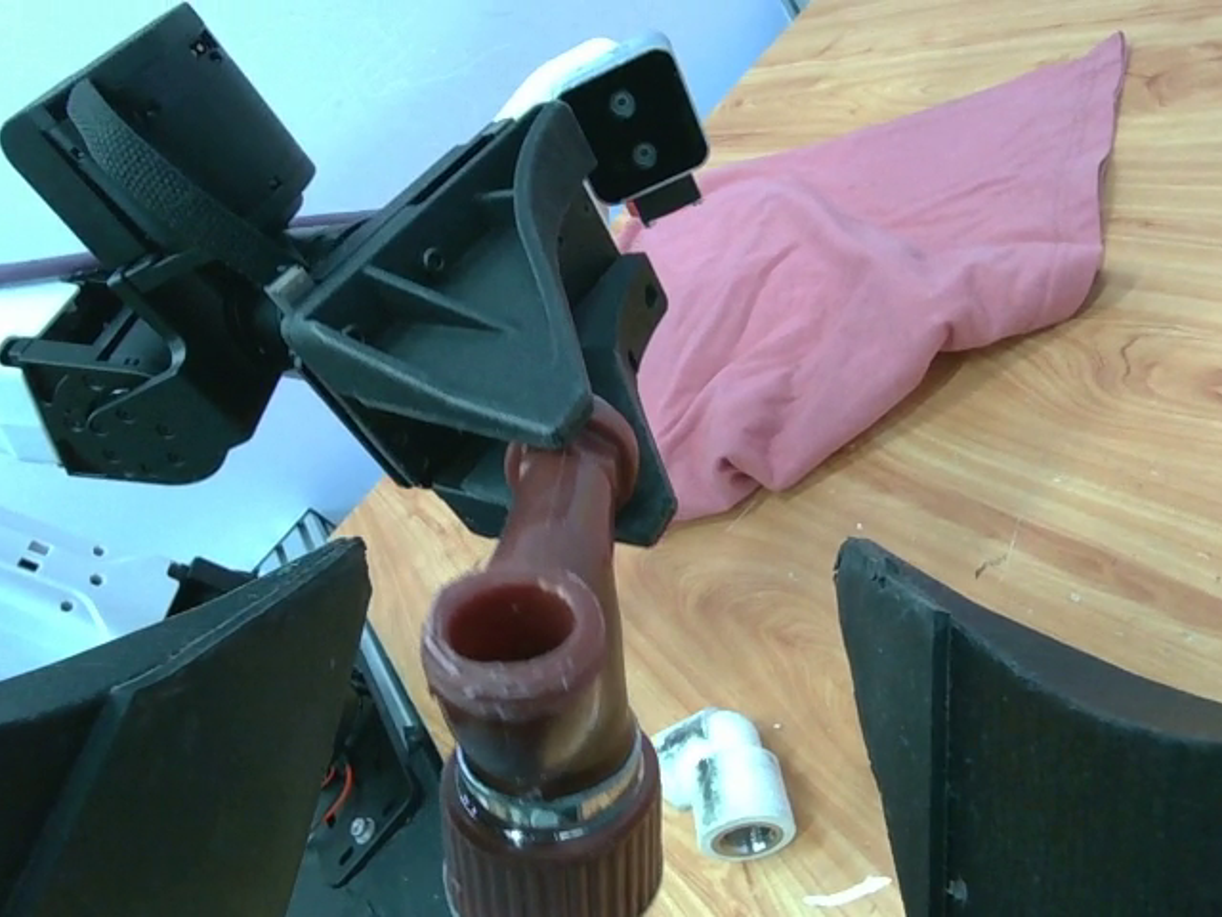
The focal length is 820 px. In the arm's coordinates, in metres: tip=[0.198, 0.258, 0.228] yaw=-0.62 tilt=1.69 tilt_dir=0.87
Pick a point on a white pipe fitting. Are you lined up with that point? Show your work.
White pipe fitting: pixel (716, 765)
Where the gripper would land if lowered straight down: (601, 561)
Offset right in the image ≈ -0.072 m (measured in the arm's xy plane; from this camera angle, the point appears right of the landing spot)
Offset up in the image ≈ 0.059 m (measured in the arm's xy plane; from this camera angle, the point appears below the landing spot)
Image right, in the arm's axes = (cos(yaw), sin(yaw)) = (cos(-0.62), sin(-0.62)) = (0.814, -0.581)
Image up, in the arm's axes = (-sin(yaw), cos(yaw)) = (0.581, 0.814)
Move = offset right × image right + offset up × image up = -0.072 × (0.814, -0.581) + 0.059 × (0.581, 0.814) = (-0.024, 0.090) m
Target = tip + move = (0.198, 0.258) + (-0.024, 0.090) = (0.174, 0.348) m
Length of the move = √((-0.024)² + 0.090²) = 0.093 m
Lined up (within 0.02 m)? 0.093 ≥ 0.02, so no
